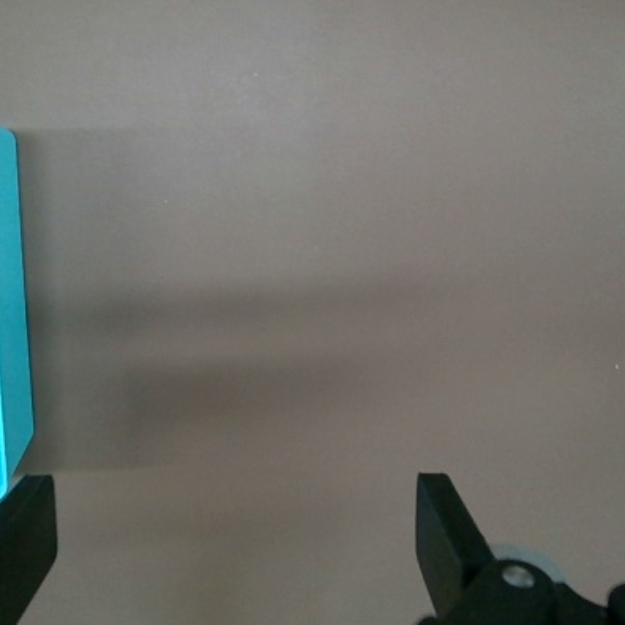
The fingertips would draw even with the bin at (3, 278) after a forward move of thirty-five centimetres.
For the TCP to aim directly at the bin at (3, 278), the required in-plane correction is twenty-two centimetres to the left and one centimetre up.
